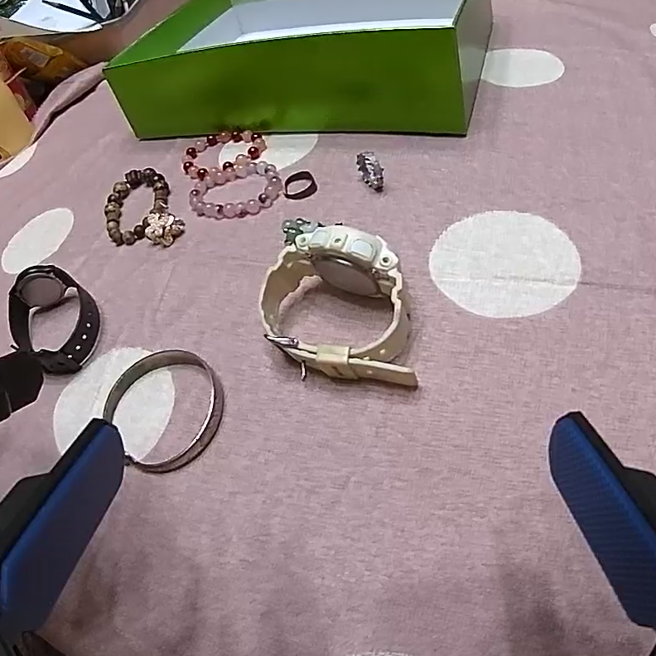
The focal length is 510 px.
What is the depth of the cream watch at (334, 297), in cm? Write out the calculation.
Actual span ≈ 6.4 cm
Edge pixels: (327, 225), (342, 378)
Apparent span = √((342 − 327)² + (378 − 225)²) = 154 px
Distance = focal length × actual span / apparent span = 510 × 6.4 / 154 = 21.2 cm
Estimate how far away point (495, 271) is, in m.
0.231
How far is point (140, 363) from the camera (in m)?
0.231
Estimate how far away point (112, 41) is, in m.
0.532
